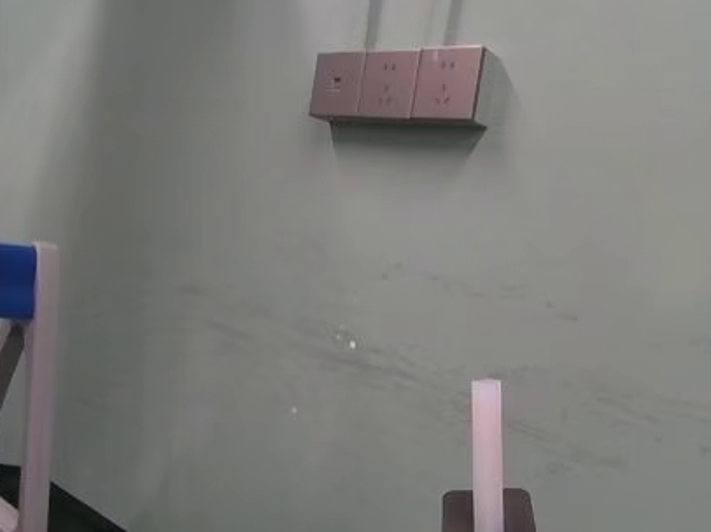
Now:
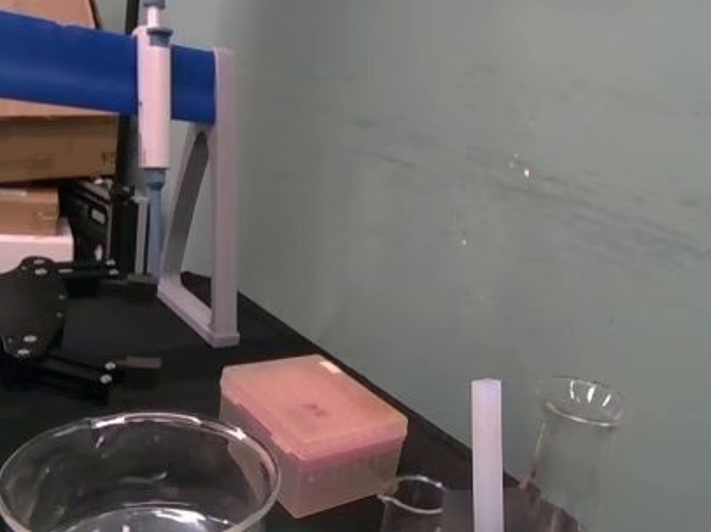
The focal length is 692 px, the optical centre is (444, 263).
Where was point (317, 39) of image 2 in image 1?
[146, 207]
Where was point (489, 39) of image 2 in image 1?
[315, 220]
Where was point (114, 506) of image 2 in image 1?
out of view
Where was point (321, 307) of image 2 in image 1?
[143, 480]
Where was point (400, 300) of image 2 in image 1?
[229, 471]
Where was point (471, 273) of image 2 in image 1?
[302, 443]
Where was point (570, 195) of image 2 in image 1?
[393, 367]
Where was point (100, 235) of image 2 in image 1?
out of view
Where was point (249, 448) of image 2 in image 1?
out of view
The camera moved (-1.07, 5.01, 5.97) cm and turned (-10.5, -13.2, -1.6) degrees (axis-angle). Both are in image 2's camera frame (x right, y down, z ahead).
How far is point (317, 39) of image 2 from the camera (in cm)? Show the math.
In image 1: (146, 207)
Lens distortion: small
With the camera's turn undone = (146, 207) rotated by (10.5, 13.2, 1.6) degrees = (318, 78)
Disparity in y = 78 - 39 = 39 px
Pixels from centre = 78 - 263 = -185 px
Depth = (focal length * move down - pixels from centre * move ahead) / disparity = (692 * 5.01 - (-185) * 5.97) / 39 = (3466.92 - (-1104.45)) / 39 = 4571.37 / 39 = 117.2 cm
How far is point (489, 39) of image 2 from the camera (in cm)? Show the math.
In image 1: (315, 220)
Lens distortion: small
With the camera's turn undone = (315, 220) rotated by (10.5, 13.2, 1.6) degrees = (478, 90)
Disparity in y = 90 - 39 = 51 px
Pixels from centre = 90 - 263 = -173 px
Depth = (focal length * move down - pixels from centre * move ahead) / disparity = (692 * 5.01 - (-173) * 5.97) / 51 = (3466.92 - (-1032.81)) / 51 = 4499.73 / 51 = 88.2 cm
